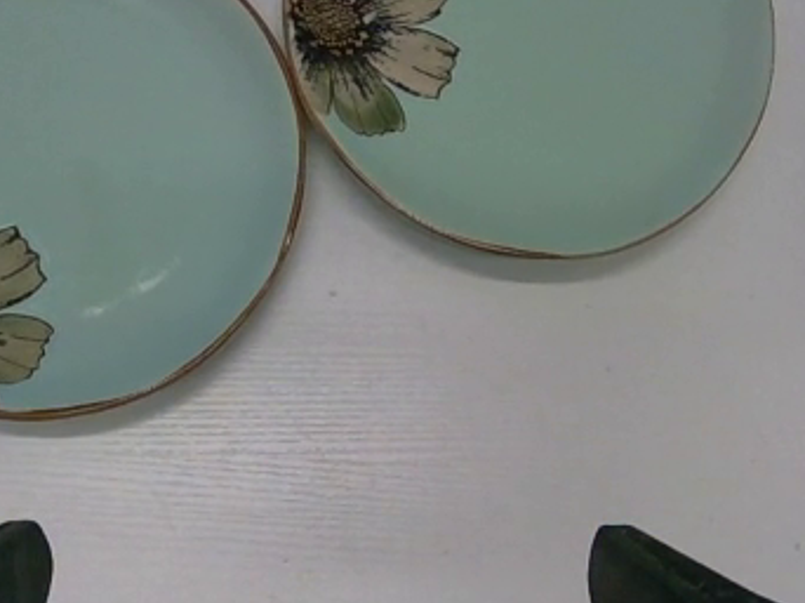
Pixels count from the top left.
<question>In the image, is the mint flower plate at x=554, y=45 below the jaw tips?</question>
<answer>No.</answer>
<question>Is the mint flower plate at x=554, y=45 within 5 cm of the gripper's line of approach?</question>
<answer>no</answer>
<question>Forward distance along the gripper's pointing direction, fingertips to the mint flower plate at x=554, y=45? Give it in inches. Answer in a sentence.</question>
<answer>Ignoring sideways offset, the mint flower plate at x=554, y=45 is ahead of the fingertips along the tool axis by 11.1 in.</answer>
